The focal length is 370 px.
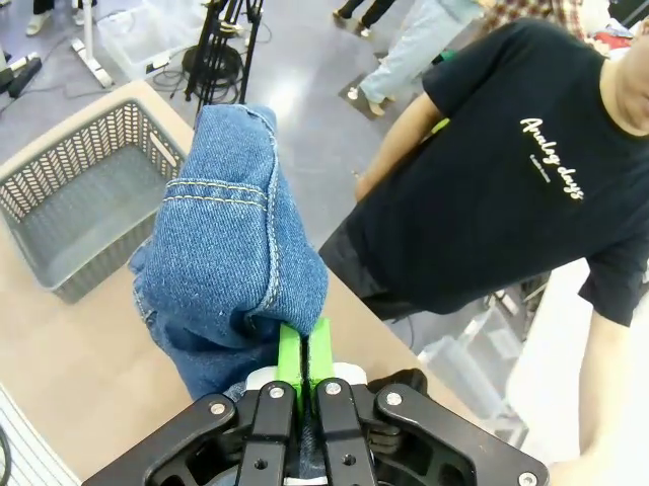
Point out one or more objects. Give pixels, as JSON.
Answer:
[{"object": "denim", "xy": [228, 263]}]

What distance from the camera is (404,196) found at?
2.190 feet

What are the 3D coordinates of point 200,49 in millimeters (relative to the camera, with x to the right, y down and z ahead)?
(-554, -905, 1410)

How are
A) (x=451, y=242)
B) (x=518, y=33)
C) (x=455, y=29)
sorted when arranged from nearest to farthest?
(x=518, y=33) < (x=451, y=242) < (x=455, y=29)

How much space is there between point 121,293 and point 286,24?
2.389m

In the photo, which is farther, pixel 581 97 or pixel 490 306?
pixel 490 306

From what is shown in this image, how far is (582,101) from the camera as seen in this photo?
37.6 centimetres

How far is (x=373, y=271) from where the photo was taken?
82.4 cm

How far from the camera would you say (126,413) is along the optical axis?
485mm

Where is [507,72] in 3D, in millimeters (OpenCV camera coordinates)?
(263, -258, 441)

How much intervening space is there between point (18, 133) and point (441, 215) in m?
1.888

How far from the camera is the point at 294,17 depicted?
2.311 meters

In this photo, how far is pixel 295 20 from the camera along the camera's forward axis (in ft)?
7.552

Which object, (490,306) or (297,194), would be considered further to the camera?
(490,306)

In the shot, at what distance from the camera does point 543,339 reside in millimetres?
893

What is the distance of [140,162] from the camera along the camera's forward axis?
2.083 feet

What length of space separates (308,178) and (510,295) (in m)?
1.436

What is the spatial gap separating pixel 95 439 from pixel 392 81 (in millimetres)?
2069
